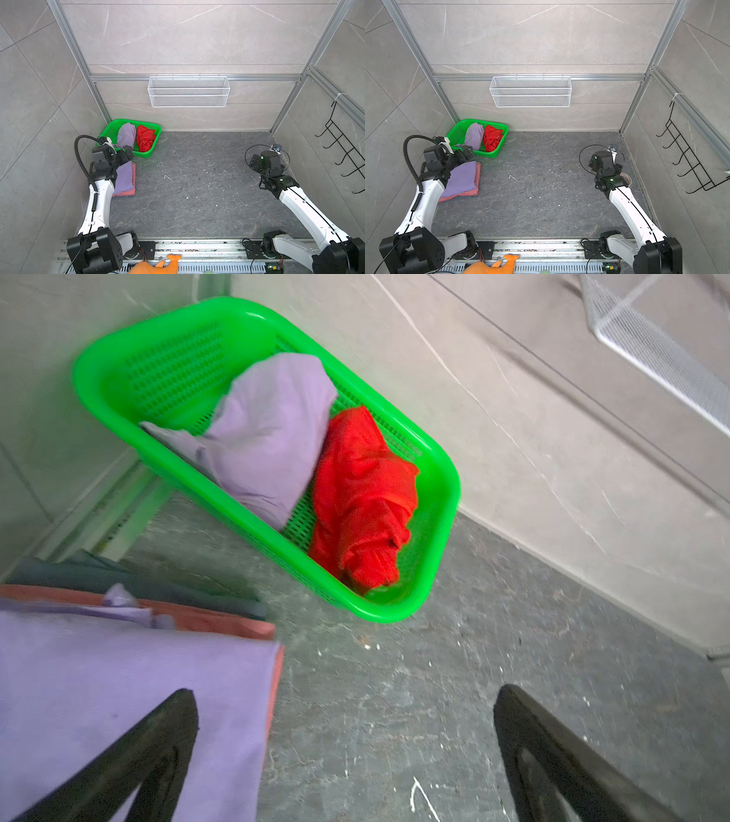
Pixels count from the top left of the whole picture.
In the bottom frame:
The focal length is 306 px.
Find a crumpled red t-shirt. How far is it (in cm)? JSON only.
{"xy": [361, 488], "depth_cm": 33.2}
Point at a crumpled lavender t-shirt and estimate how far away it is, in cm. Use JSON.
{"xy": [270, 430], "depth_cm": 35.4}
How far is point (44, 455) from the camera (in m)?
0.273
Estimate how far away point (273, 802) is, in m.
0.259
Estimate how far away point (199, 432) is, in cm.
39.1
